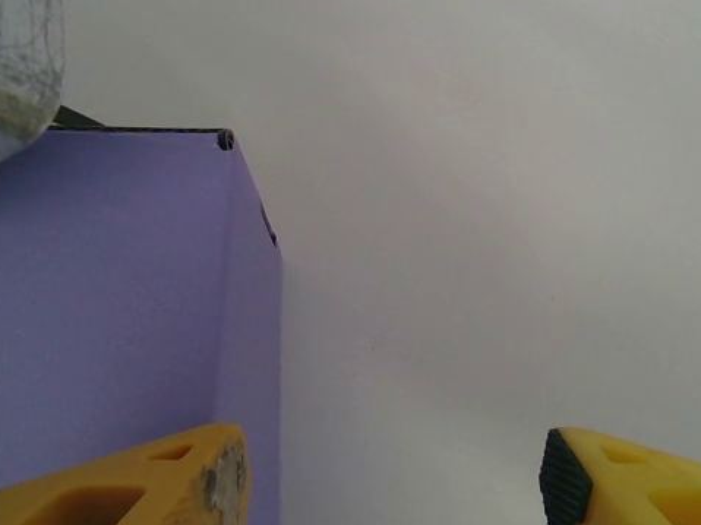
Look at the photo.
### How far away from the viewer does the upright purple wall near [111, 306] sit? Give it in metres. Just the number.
0.106

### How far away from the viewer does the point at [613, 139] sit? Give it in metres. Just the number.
0.222

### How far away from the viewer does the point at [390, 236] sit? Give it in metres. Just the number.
0.211

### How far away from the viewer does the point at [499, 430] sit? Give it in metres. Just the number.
0.196

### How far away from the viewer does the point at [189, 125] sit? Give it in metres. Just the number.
0.219

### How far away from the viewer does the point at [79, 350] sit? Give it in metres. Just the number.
0.104

